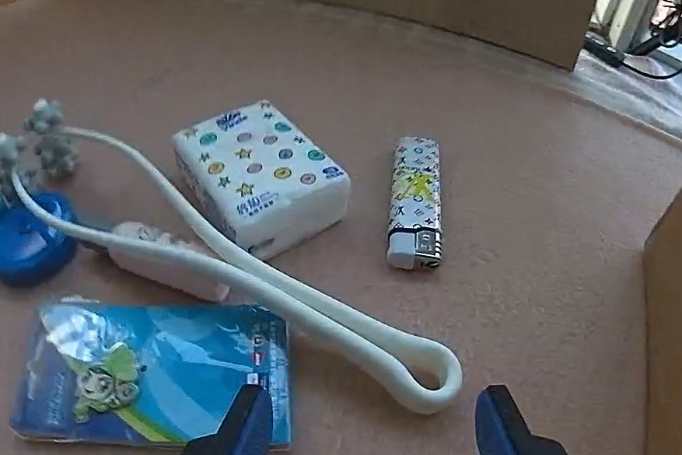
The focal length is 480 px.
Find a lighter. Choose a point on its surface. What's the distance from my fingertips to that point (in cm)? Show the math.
Where the fingertips would meet: pixel (375, 404), depth ≈ 12.9 cm
Lighter: pixel (414, 229), depth ≈ 21.1 cm
Ahead = object depth - fingertip depth = 21.1 - 12.9 = 8.2 cm
Right of the fingertips ≈ 1.8 cm
Down from the fingertips ≈ -5.6 cm
Distance = sqrt(ahead^2 + right^2 + down^2) = sqrt(8.2^2 + 1.8^2 + (-5.6)^2) = 10.1 cm
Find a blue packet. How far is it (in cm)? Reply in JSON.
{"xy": [107, 372], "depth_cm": 15.8}
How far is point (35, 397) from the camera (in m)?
0.146
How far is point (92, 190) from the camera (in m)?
0.221
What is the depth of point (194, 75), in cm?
29.3
